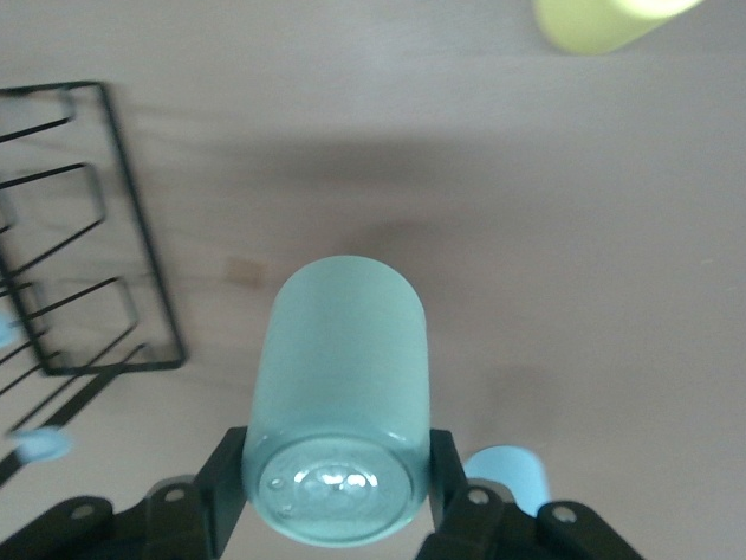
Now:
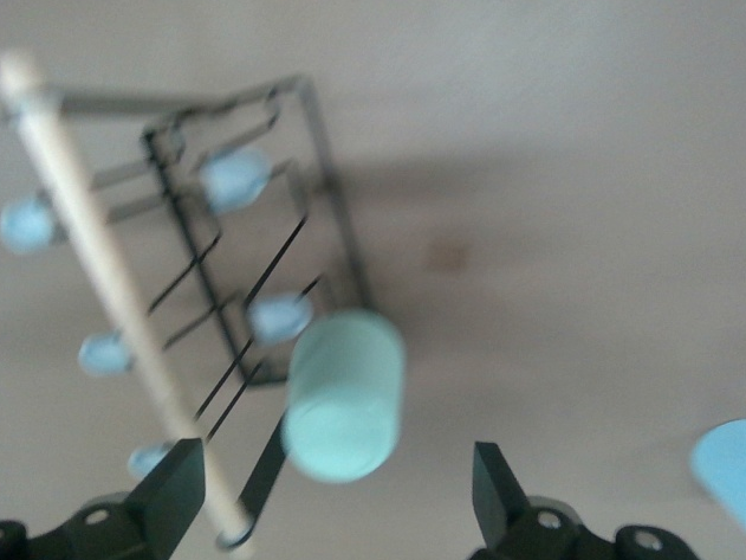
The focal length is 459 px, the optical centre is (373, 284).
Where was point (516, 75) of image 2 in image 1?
[309, 112]
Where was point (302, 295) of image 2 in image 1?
[96, 289]
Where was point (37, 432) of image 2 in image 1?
out of view
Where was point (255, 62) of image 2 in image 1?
[52, 49]
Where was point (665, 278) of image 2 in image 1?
[437, 319]
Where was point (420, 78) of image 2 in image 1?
[219, 99]
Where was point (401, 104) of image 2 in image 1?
[201, 120]
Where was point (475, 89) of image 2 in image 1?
[272, 119]
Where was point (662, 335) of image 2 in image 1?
[434, 368]
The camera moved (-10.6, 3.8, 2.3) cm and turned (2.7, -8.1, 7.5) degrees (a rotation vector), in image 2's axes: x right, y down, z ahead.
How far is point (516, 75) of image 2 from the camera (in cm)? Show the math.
In image 1: (309, 112)
Lens distortion: small
With the camera's turn undone = (309, 112) rotated by (-2.7, 8.1, -7.5) degrees = (355, 144)
Parallax in x = 355 − 516 = -161 px
Pixels from centre = 355 − 373 = -18 px
Depth = (focal length × move right − pixels from centre × move ahead) / parallax = (459 × (-10.6) − (-18) × 2.3) / (-161) = (-4865.4 − (-41.4)) / (-161) = -4824 / (-161) = 30.0 cm
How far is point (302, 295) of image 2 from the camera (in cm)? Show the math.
In image 1: (96, 289)
Lens distortion: small
With the camera's turn undone = (96, 289) rotated by (-2.7, 8.1, -7.5) degrees = (181, 339)
Parallax in x = 181 − 302 = -121 px
Pixels from centre = 181 − 373 = -192 px
Depth = (focal length × move right − pixels from centre × move ahead) / parallax = (459 × (-10.6) − (-192) × 2.3) / (-121) = (-4865.4 − (-441.6)) / (-121) = -4423.8 / (-121) = 36.6 cm
